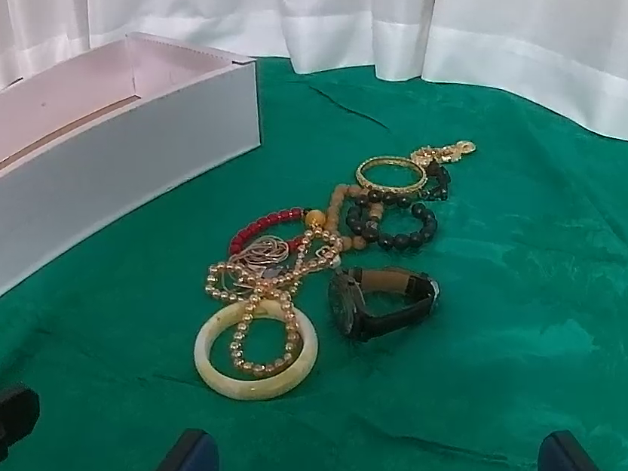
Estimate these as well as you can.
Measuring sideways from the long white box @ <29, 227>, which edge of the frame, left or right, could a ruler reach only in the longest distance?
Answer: right
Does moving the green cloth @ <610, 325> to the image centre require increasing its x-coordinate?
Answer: no
